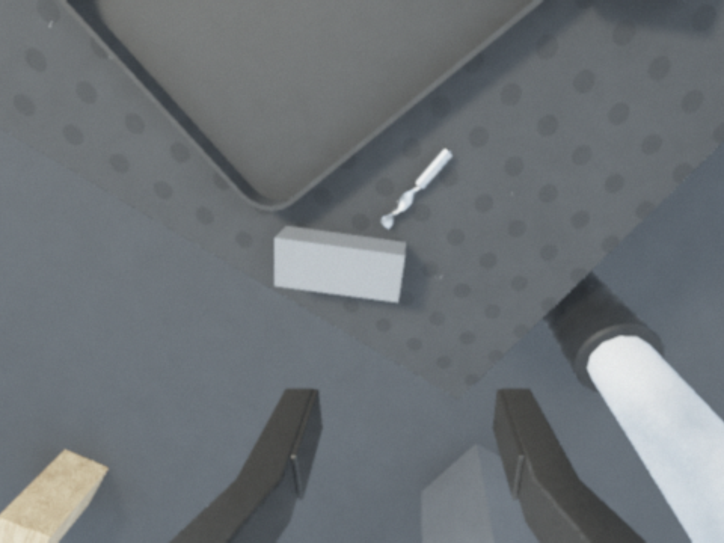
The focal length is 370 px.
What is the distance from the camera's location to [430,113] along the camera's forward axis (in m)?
0.30

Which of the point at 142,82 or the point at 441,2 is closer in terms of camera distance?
the point at 441,2

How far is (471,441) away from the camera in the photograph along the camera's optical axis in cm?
151.0

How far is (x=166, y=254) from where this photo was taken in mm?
1325

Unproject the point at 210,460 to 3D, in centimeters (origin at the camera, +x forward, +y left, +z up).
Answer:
(173.4, 65.0, -83.0)

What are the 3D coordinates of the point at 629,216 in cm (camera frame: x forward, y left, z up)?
(31.2, -24.3, 5.0)

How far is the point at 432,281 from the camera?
1.199ft

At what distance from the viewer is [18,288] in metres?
1.46

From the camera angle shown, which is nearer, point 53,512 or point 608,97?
point 608,97

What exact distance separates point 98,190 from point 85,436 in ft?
3.71

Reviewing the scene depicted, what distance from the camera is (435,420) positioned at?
4.874ft

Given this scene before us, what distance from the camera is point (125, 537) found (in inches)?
80.57

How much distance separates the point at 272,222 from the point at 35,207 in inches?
52.83

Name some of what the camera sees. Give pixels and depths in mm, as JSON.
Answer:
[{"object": "block", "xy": [338, 263], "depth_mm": 334}]

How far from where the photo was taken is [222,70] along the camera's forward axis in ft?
1.02

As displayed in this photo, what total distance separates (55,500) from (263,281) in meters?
1.90

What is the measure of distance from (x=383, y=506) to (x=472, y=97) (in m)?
1.90

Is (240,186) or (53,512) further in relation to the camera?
(53,512)
